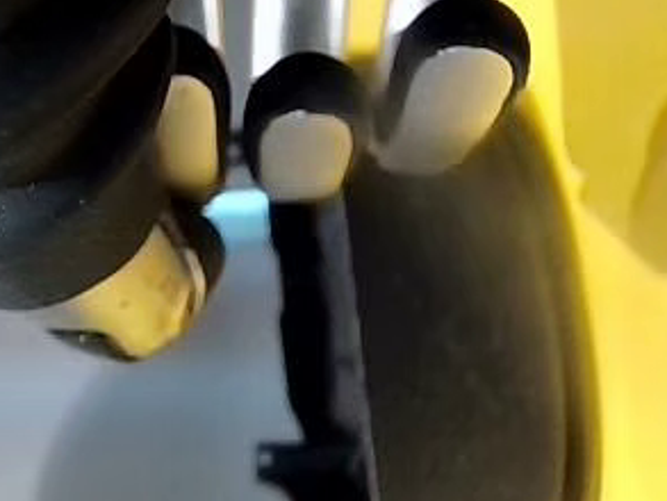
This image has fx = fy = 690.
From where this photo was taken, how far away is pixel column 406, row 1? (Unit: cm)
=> 11.8 cm
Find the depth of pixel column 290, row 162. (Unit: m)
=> 0.120 m
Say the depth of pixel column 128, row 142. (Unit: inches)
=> 2.9 in
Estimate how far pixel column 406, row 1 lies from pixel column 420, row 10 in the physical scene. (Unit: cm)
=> 0.3 cm
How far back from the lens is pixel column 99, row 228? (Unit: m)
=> 0.077 m
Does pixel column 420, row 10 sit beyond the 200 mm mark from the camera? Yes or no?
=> no
